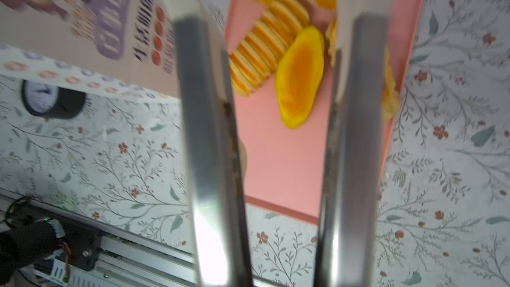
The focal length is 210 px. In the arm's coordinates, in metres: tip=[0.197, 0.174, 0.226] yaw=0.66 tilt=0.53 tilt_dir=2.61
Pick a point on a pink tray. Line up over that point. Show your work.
Pink tray: pixel (284, 152)
Going straight down, the gripper lands at: (312, 182)
Gap right in the picture ≈ -0.041 m
Gap up in the picture ≈ 0.040 m
Picture right, in the arm's axes = (cos(yaw), sin(yaw)) = (cos(0.66), sin(0.66)) = (0.790, 0.613)
Picture up, in the arm's axes = (-sin(yaw), cos(yaw)) = (-0.613, 0.790)
Move = gap right · picture right + gap up · picture up = -0.041 · (0.790, 0.613) + 0.040 · (-0.613, 0.790) = (-0.057, 0.006) m
Goal = tip + move = (0.197, 0.174) + (-0.057, 0.006) = (0.140, 0.180) m
Distance to move = √((-0.057)² + 0.006²) = 0.057 m
Lined up already (within 0.02 m)? 0.057 ≥ 0.02, so no
